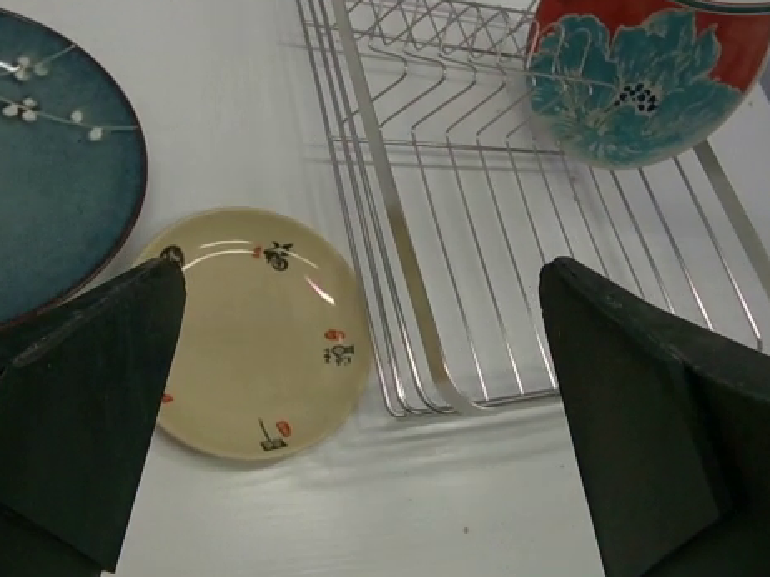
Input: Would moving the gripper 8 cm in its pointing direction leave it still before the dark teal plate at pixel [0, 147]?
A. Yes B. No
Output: A
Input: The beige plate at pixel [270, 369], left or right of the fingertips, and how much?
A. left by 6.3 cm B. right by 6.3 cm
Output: A
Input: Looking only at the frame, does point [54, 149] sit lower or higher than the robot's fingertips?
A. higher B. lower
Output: A
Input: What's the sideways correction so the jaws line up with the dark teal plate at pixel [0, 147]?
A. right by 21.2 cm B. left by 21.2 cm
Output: B
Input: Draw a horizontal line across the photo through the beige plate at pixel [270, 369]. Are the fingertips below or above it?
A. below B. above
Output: B
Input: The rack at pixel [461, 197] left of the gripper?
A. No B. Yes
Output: A
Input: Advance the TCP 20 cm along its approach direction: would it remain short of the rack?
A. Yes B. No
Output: A
